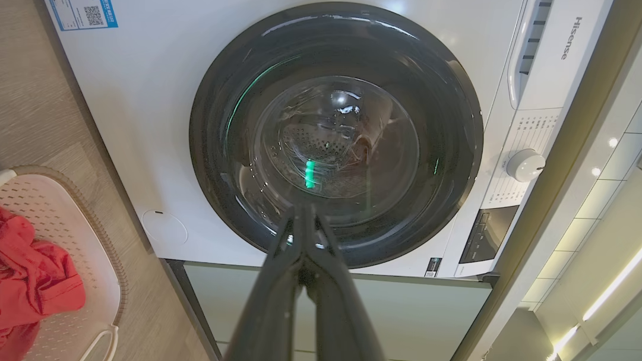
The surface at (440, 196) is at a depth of 50.7 cm.
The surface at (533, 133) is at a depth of 44.9 cm.
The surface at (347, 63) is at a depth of 40.9 cm.
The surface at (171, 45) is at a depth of 42.6 cm.
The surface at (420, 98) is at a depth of 42.2 cm.
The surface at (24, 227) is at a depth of 37.4 cm.
